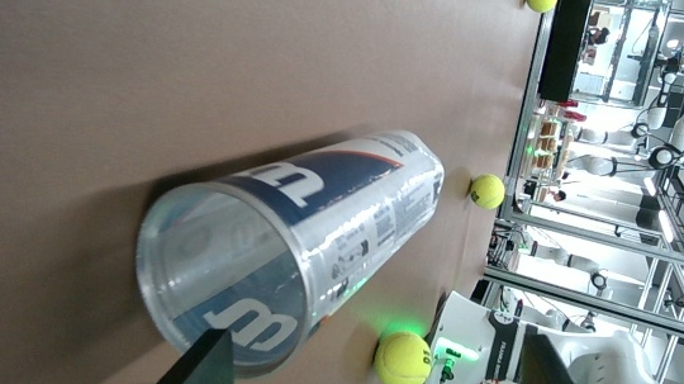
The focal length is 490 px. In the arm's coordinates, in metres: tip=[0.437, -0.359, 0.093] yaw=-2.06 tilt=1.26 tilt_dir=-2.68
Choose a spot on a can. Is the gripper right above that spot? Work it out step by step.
Can: pixel (293, 245)
Going straight down, the gripper lands at: (157, 283)
Offset right in the image ≈ 0.024 m
Offset up in the image ≈ 0.017 m
Image right, in the arm's axes = (cos(yaw), sin(yaw)) = (cos(-2.06), sin(-2.06)) = (-0.470, -0.883)
Image up, in the arm's axes = (-sin(yaw), cos(yaw)) = (0.883, -0.470)
Move = offset right · image right + offset up · image up = 0.024 · (-0.470, -0.883) + 0.017 · (0.883, -0.470) = (0.004, -0.029) m
New position = tip + move = (0.437, -0.359) + (0.004, -0.029) = (0.441, -0.388) m
Length of the move = √(0.004² + (-0.029)²) = 0.029 m
Lined up (within 0.02 m)? 0.029 ≥ 0.02, so no
